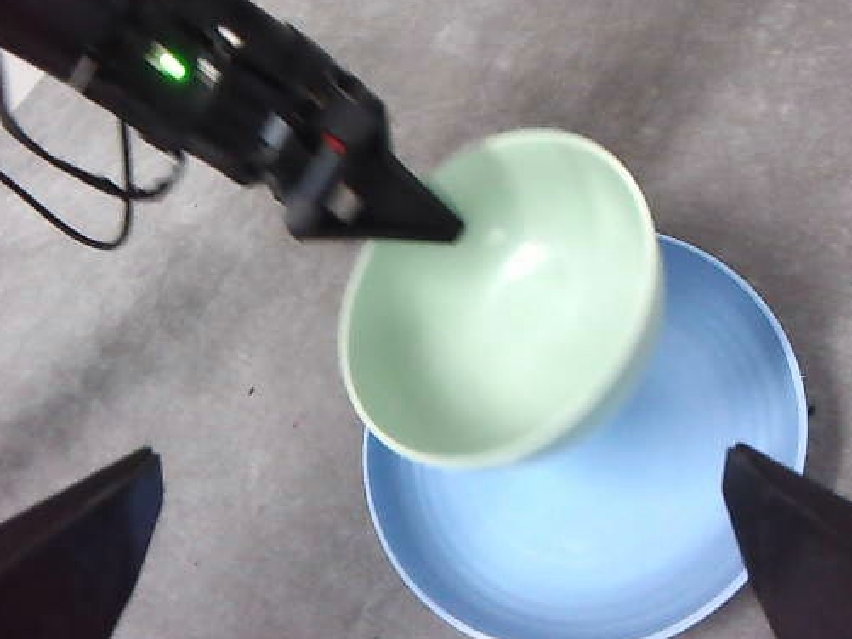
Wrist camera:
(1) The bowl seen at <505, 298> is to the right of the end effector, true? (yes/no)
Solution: Yes.
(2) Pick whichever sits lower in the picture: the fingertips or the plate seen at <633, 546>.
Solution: The plate seen at <633, 546>.
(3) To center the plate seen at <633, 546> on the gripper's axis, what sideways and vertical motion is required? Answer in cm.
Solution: Right by 7.9 centimeters; down by 14.4 centimeters.
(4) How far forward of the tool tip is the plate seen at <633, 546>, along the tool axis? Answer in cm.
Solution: 15.5 centimeters.
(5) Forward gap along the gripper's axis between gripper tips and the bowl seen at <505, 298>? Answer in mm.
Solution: 217 millimeters.
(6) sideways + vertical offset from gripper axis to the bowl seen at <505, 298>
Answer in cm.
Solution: Right by 2.8 centimeters; down by 5.8 centimeters.
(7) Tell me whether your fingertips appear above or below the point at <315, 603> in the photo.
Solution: Above.
